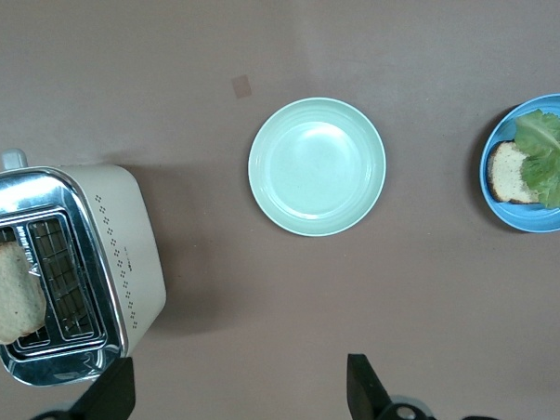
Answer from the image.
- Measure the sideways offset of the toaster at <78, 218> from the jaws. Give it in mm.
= left 187
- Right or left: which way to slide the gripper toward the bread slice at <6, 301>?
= left
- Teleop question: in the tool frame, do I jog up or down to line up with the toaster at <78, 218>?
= up
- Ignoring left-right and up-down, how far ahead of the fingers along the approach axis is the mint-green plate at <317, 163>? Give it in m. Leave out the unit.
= 0.384
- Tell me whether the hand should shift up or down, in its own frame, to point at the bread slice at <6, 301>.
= down
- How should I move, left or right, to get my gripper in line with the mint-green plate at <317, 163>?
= right
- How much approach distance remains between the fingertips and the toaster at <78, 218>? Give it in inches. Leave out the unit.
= 8.6
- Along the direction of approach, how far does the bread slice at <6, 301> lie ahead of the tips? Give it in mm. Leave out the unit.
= 211
